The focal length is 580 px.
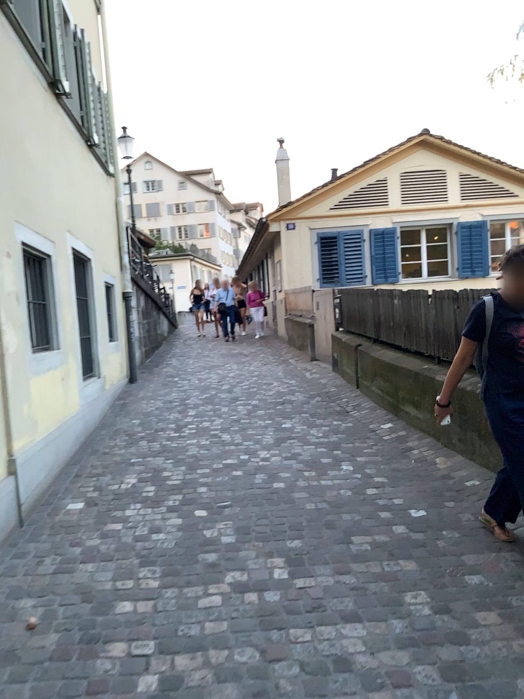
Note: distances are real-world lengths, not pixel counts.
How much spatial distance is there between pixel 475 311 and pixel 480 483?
146cm

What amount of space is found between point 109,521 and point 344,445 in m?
2.21

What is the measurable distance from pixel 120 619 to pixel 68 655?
27 cm

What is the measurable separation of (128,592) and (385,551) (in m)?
1.28

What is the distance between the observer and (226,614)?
96.3 inches

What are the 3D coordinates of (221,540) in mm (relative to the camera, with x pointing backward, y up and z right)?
(-3133, -1067, -213)

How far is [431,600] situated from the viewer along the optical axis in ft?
8.28

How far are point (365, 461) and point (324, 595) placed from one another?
1970 millimetres

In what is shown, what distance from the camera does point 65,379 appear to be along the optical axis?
189 inches

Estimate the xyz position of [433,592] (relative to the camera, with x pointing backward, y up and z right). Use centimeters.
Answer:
(-259, -111, 77)

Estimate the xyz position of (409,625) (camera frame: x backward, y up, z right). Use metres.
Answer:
(-2.35, -1.14, 0.60)

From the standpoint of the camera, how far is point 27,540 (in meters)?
3.19

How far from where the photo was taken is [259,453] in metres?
4.79

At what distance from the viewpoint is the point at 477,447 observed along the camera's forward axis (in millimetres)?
4160

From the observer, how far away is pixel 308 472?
13.9 ft

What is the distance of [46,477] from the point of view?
3941 mm

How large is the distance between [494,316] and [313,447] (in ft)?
8.06

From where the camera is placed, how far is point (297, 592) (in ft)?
8.55
